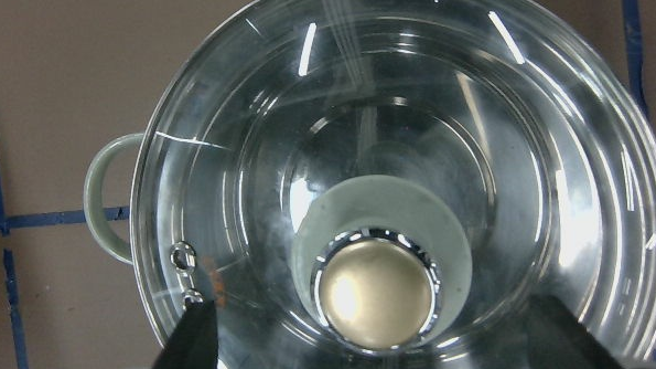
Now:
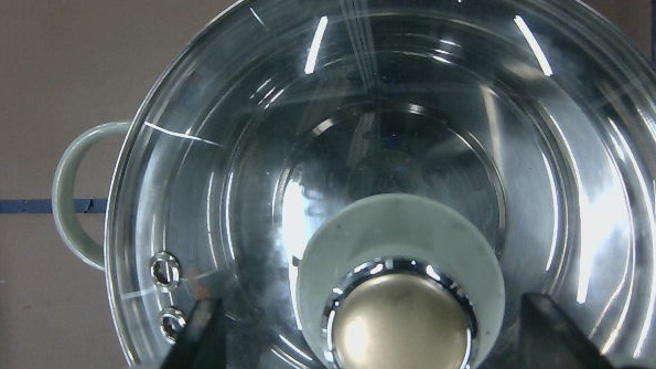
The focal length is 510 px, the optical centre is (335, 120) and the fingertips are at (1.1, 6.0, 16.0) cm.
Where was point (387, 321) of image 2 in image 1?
[362, 280]
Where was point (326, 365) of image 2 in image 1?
[324, 328]
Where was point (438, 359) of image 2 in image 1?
[409, 311]
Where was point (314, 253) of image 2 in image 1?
[305, 230]
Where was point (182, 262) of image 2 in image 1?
[199, 252]
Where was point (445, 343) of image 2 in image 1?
[414, 297]
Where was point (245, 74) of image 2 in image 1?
[242, 82]
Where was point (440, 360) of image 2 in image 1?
[411, 312]
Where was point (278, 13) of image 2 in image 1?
[268, 25]
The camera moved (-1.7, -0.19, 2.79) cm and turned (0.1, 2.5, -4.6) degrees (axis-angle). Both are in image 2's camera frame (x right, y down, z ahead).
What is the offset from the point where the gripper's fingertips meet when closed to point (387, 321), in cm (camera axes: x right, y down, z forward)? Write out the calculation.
Same point in image 1: (362, 280)
Lens distortion: small
Without the rotation = (362, 280) rotated by (-0.1, -2.5, 4.6) degrees = (327, 282)
Parallax in x = 327 - 387 = -60 px
Pixels from centre = 327 - 335 = -8 px
Depth = (focal length * move right - pixels from centre * move ahead) / parallax = (510 * (-1.7) - (-8) * 2.79) / (-60) = (-867 - (-22.32)) / (-60) = -844.68 / (-60) = 14.1 cm
Right of the camera = (x - centre x) * depth / focal length = (387 - 335) * 14.1 / 510 = 1.4 cm
Down from the camera = (y - centre y) * depth / focal length = (321 - 120) * 14.1 / 510 = 5.6 cm
From the fingertips = (right, down, depth) - fingertips = (1.4, 5.6, 14.1) - (1.1, 6.0, 16.0) = (0.3, -0.4, -1.9) cm
Between the fingers? yes
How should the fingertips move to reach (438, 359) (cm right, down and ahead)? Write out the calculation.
Same point in image 1: (409, 311)
Lens distortion: small
Without the rotation = (409, 311) rotated by (-0.1, -2.5, 4.6) degrees = (371, 316)
Parallax in x = 371 - 438 = -67 px
Pixels from centre = 371 - 335 = 36 px
Depth = (focal length * move right - pixels from centre * move ahead) / parallax = (510 * (-1.7) - 36 * 2.79) / (-67) = (-867 - 100.44) / (-67) = -967.44 / (-67) = 14.4 cm
Right of the camera = (x - centre x) * depth / focal length = (438 - 335) * 14.4 / 510 = 2.9 cm
Down from the camera = (y - centre y) * depth / focal length = (359 - 120) * 14.4 / 510 = 6.7 cm
From the fingertips = (right, down, depth) - fingertips = (2.9, 6.7, 14.4) - (1.1, 6.0, 16.0) = (1.8, 0.7, -1.6) cm
Between the fingers? yes
